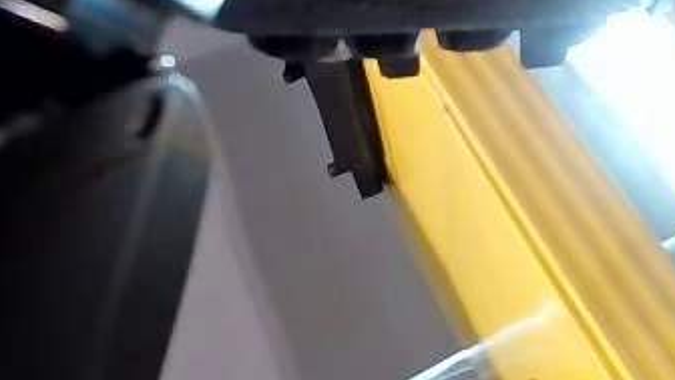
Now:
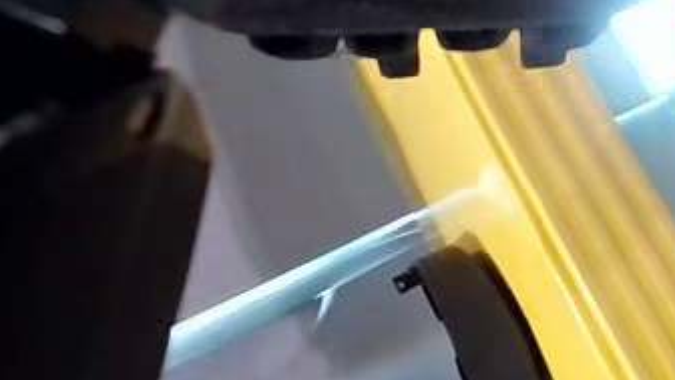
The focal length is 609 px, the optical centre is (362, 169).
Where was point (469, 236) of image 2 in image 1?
out of view
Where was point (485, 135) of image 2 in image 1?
[553, 300]
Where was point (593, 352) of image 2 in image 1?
out of view
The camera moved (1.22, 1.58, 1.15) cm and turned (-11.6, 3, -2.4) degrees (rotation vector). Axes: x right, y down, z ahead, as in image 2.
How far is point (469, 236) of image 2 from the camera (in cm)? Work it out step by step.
Match in image 1: out of view, so can't triangulate
Estimated depth ~ 33.6 cm
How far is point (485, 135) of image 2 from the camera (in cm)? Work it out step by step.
Match in image 1: (553, 300)
Lens distortion: small
With the camera's turn undone = (553, 300) rotated by (11.6, -3, 2.4) degrees = (512, 181)
Shift in y = 181 - 135 = 46 px
Pixels from centre = 181 - 169 = 12 px
Depth = (focal length * move down - pixels from centre * move ahead) / shift = (609 * 1.58 - 12 * 1.15) / 46 = (962.22 - 13.8) / 46 = 948.42 / 46 = 20.6 cm
